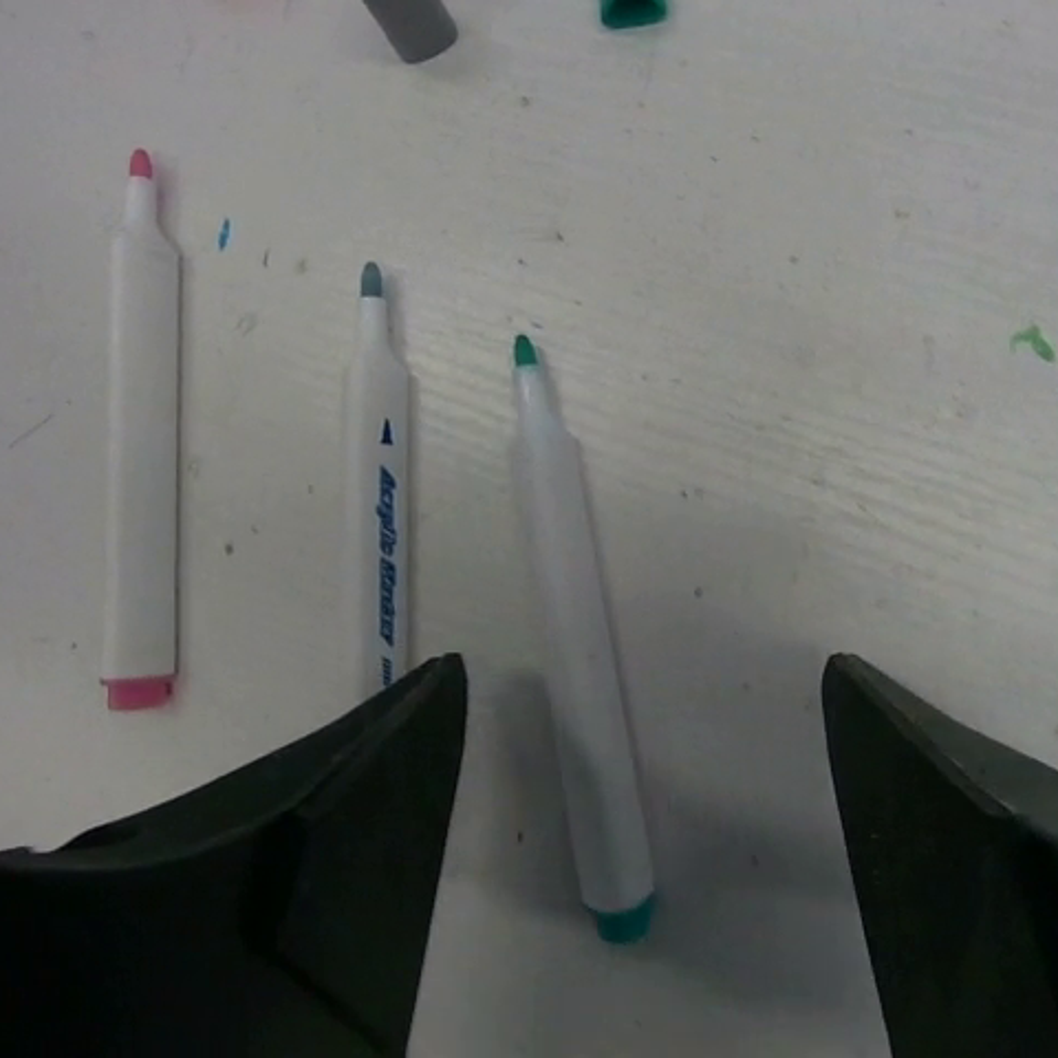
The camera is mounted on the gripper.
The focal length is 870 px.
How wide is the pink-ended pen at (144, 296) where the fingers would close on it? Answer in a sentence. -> From the image, the width of the pink-ended pen at (144, 296) is estimated at 1.3 centimeters.
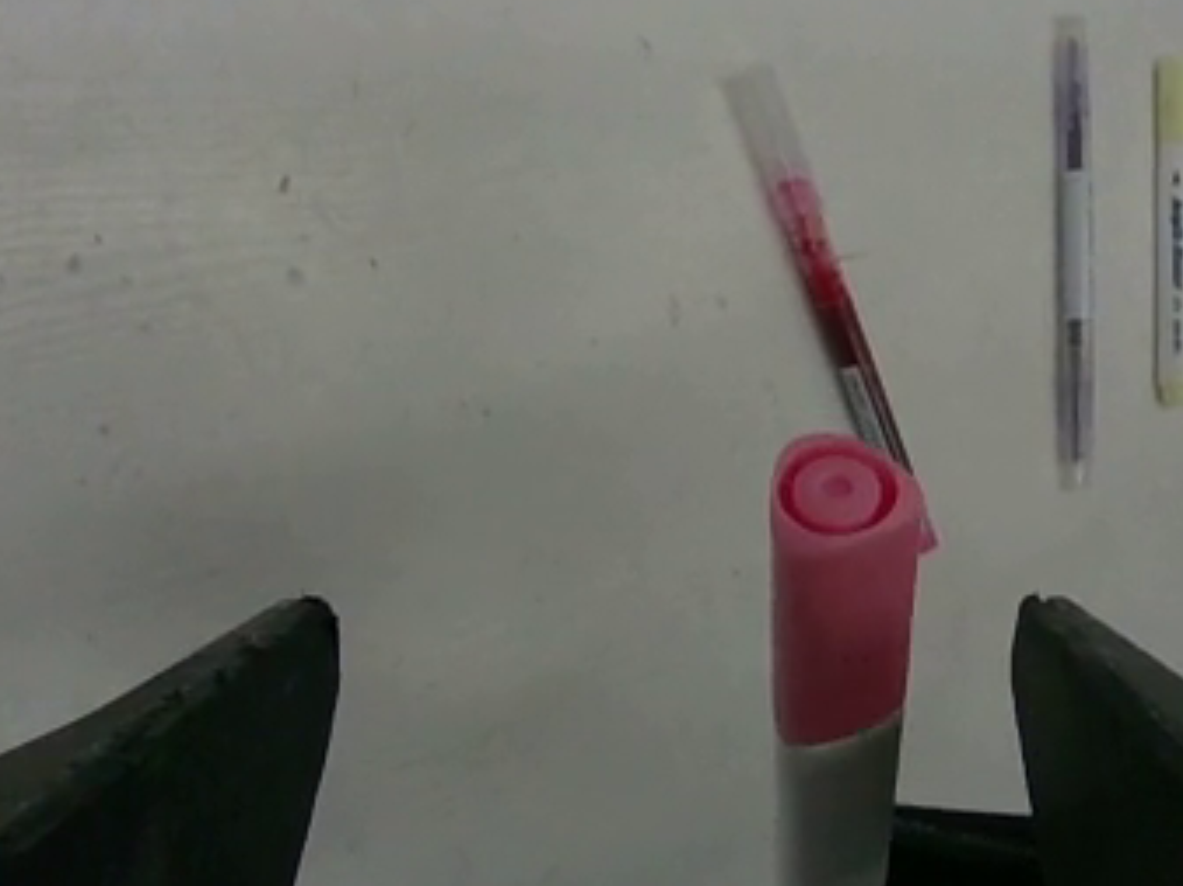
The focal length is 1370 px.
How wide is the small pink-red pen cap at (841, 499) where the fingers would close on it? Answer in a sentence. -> From the image, the width of the small pink-red pen cap at (841, 499) is estimated at 1.2 centimeters.
